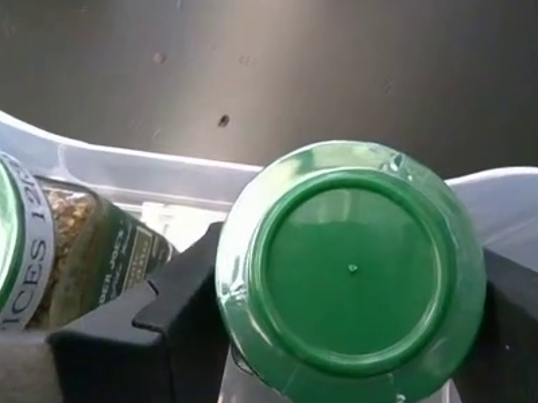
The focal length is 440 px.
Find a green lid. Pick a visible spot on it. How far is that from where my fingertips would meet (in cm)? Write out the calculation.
Where the fingertips would meet: pixel (326, 248), depth ≈ 11.0 cm
Green lid: pixel (352, 271), depth ≈ 7.1 cm
Ahead = object depth - fingertip depth = 7.1 - 11.0 = -3.9 cm
Right of the fingertips ≈ 0.1 cm
Down from the fingertips ≈ -0.3 cm
Total distance = sqrt(ahead^2 + right^2 + down^2) = sqrt((-3.9)^2 + 0.1^2 + (-0.3)^2) = 3.9 cm
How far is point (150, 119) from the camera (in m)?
0.195
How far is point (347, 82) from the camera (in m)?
0.205
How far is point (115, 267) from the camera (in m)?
0.114
